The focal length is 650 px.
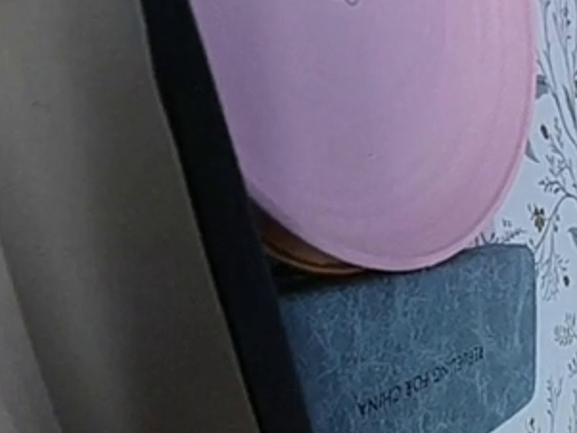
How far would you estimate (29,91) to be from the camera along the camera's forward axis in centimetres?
10.4

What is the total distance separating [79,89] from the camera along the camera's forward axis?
3.82 inches

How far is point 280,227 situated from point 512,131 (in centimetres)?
12.3

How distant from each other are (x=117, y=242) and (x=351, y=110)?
106mm

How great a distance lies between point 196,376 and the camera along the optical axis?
101 millimetres

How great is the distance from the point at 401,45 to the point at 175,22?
0.449 feet

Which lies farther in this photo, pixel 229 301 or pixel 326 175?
pixel 326 175

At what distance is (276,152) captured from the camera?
0.17m

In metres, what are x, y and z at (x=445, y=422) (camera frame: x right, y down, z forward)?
(0.049, 0.065, 0.194)

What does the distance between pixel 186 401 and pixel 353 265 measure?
2.90 inches

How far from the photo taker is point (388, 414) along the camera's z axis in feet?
0.57

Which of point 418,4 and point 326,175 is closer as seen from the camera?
point 326,175

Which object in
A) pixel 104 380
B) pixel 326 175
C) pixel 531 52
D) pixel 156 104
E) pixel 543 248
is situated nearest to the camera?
pixel 156 104

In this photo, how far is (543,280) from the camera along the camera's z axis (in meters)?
0.33

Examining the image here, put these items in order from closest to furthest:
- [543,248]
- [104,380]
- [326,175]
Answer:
[104,380] → [326,175] → [543,248]

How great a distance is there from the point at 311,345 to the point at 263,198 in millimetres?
40

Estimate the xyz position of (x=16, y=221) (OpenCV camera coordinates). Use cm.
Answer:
(-5.2, 0.2, 11.7)

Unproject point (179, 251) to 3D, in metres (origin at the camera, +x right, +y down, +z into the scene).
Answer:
(-0.016, 0.005, 0.095)

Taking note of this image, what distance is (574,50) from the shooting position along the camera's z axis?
15.04 inches

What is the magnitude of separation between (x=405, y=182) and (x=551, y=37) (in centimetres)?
21.7

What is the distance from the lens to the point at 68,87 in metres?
0.10

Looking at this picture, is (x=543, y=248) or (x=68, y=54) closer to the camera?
(x=68, y=54)

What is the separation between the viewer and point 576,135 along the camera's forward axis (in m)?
0.37
